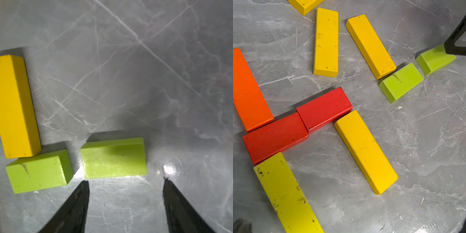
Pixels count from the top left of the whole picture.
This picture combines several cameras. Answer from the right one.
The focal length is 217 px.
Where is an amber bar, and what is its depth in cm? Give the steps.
Location: (364, 151)
Endpoints: (344, 116), (388, 187)
Size in pixels = √((388 - 344)² + (187 - 116)²) = 84 px
Physical size ≈ 9.1 cm
Depth = focal length × physical size / size in pixels = 217 × 9.1 / 84 = 23.5 cm
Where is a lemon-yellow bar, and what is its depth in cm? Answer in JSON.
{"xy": [289, 203], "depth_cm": 21.0}
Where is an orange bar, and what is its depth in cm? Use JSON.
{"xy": [242, 89], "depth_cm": 23.2}
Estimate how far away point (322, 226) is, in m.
0.224
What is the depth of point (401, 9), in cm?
36.8
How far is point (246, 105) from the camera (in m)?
0.228
